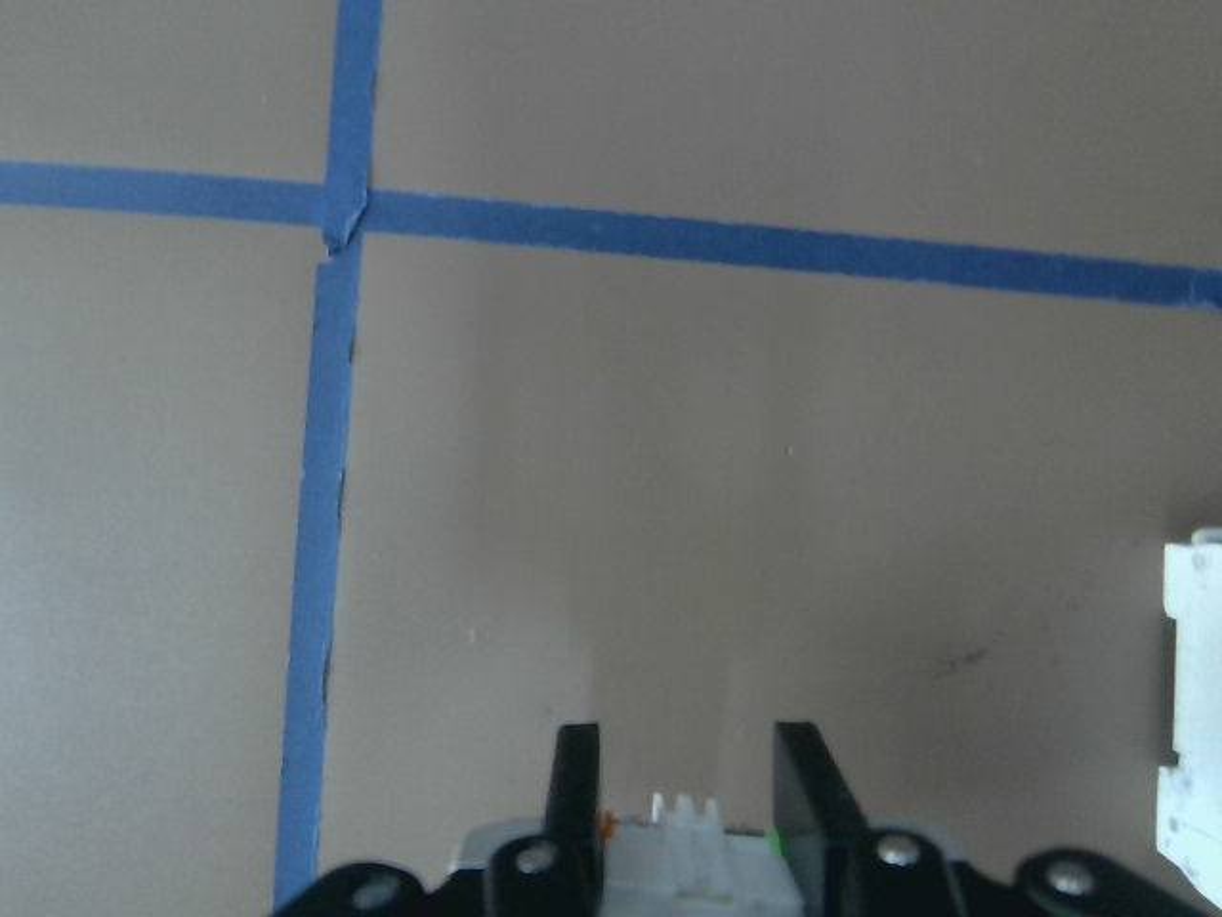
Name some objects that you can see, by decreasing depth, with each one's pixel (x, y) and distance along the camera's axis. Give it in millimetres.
- blue tape: [300, 763], 209 mm
- blue tape: [415, 214], 204 mm
- blue tape: [21, 184], 204 mm
- white plastic object: [682, 862], 135 mm

